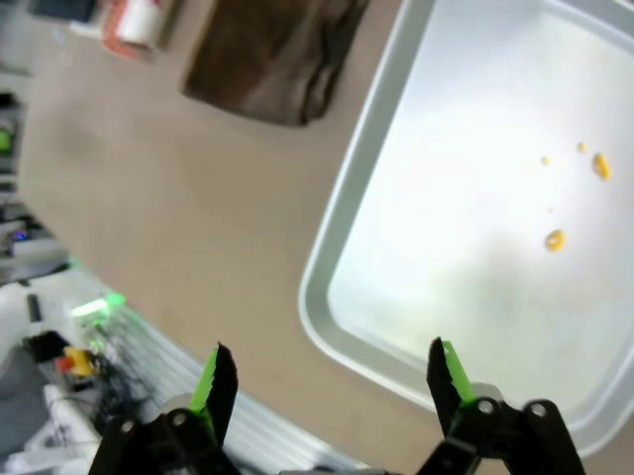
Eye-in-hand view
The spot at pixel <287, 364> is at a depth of 13.3in.
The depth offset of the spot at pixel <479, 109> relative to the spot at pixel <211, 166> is -4.3in.
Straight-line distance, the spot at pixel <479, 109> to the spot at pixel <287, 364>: 11.1in.
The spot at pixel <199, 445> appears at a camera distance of 3.2in.
